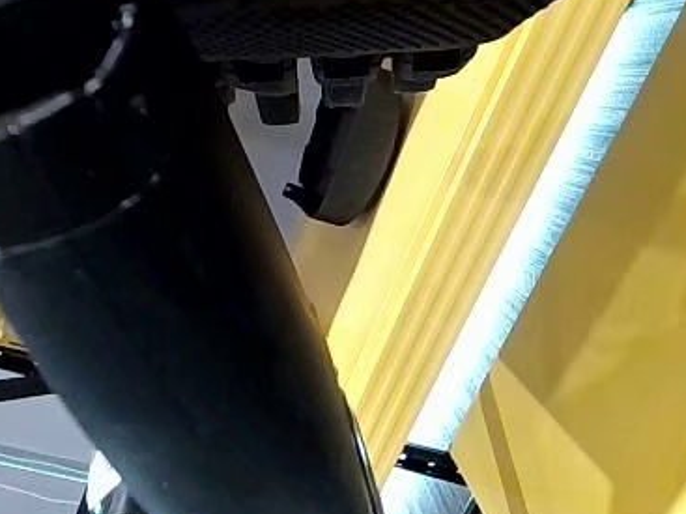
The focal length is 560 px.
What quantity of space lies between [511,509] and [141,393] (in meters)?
0.844

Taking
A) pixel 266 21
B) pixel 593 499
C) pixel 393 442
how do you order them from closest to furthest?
pixel 266 21 → pixel 393 442 → pixel 593 499

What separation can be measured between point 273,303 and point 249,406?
1.3 cm

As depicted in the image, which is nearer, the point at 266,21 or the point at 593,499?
the point at 266,21

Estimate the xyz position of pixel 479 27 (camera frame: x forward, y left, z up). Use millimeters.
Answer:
(73, -17, 29)

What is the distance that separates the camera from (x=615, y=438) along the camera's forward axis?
67.8 centimetres

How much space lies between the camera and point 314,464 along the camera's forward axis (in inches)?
3.03

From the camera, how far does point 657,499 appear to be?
603 millimetres

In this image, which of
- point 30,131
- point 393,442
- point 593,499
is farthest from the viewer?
point 593,499

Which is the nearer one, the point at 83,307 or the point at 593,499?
the point at 83,307

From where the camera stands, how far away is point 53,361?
6.1cm

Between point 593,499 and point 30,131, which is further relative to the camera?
point 593,499

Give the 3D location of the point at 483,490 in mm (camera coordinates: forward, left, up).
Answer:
(868, -207, -350)

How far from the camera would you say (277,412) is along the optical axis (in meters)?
0.070

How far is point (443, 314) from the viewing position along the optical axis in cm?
34.8

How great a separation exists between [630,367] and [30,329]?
2.435 ft

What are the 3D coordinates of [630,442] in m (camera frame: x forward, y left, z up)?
(0.658, -0.315, -0.205)

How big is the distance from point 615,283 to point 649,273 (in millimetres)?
50

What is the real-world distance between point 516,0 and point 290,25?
0.086 ft

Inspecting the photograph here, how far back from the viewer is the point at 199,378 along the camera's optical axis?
64mm

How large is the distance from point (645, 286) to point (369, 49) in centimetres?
72.6

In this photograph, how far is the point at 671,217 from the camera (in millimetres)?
709

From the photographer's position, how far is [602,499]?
0.666 m
